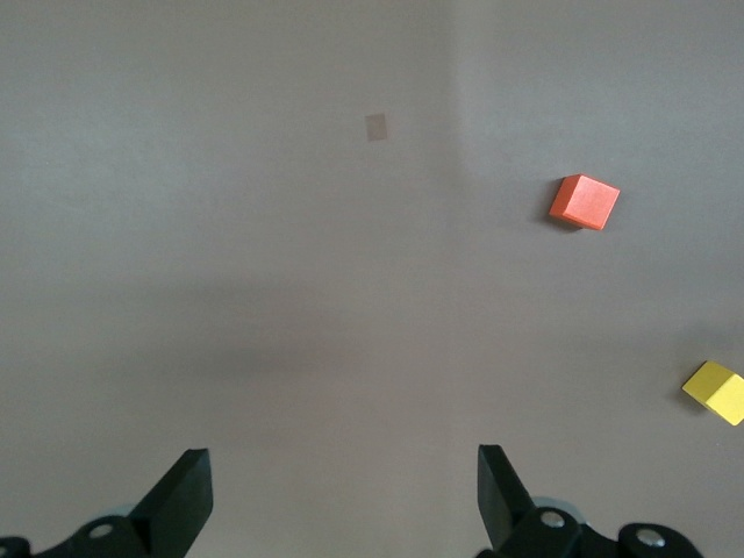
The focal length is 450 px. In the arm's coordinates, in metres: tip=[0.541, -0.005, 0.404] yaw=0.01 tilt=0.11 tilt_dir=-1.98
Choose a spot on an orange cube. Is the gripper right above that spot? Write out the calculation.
Orange cube: pixel (584, 201)
Going straight down, the gripper lands at: (382, 272)
Error right in the picture ≈ 0.227 m
Error up in the picture ≈ 0.086 m
Picture right, in the arm's axes = (cos(yaw), sin(yaw)) = (cos(0.01), sin(0.01)) = (1.000, 0.010)
Picture up, in the arm's axes = (-sin(yaw), cos(yaw)) = (-0.010, 1.000)
Move = error right × picture right + error up × picture up = 0.227 × (1.000, 0.010) + 0.086 × (-0.010, 1.000) = (0.226, 0.088) m
Goal = tip + move = (0.541, -0.005) + (0.226, 0.088) = (0.767, 0.083) m
Length of the move = √(0.226² + 0.088²) = 0.243 m
Lined up (within 0.02 m)? 0.243 ≥ 0.02, so no
